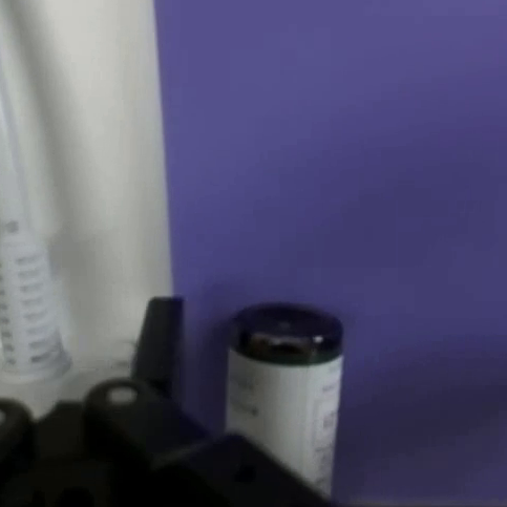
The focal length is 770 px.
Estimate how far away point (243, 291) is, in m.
0.17
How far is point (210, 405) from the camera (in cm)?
18.2
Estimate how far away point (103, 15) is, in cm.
16.6
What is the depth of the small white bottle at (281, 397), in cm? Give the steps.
Physical span ≈ 2.3 cm
Edges: (227, 395), (339, 401)
Span in the image = sqrt((339 - 227)^2 + (401 - 395)^2) = 112 px
Distance from the camera = focal length * physical span / span in the image = 770 * 2.3 / 112 = 15.8 cm
